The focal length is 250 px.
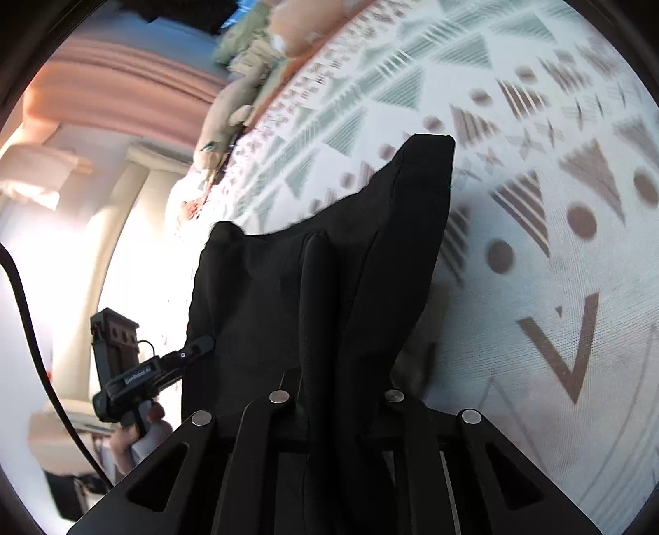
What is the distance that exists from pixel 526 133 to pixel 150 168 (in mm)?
2041

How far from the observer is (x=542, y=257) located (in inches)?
3.39

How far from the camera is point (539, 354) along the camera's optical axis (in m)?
0.08

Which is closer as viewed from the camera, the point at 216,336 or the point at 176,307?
the point at 216,336

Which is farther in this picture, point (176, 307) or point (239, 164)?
point (176, 307)

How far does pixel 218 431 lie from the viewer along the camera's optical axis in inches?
2.54

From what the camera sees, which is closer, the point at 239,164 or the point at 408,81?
the point at 408,81

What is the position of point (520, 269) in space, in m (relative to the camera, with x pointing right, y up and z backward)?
(0.086, 0.006, -0.094)

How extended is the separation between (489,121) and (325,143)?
0.679ft

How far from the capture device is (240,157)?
0.61 m

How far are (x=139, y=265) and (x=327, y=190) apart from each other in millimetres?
1387

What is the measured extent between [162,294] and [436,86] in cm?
109.2

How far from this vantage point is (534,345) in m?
0.08

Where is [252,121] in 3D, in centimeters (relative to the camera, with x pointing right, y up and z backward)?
(-29.1, 57.9, -74.3)

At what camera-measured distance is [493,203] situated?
0.11 meters

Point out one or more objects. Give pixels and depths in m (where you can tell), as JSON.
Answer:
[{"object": "pink curtain", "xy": [123, 74]}, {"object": "bedspread", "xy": [535, 205], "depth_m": 0.091}]

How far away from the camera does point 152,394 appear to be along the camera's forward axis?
0.23 meters

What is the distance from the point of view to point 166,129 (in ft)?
3.94
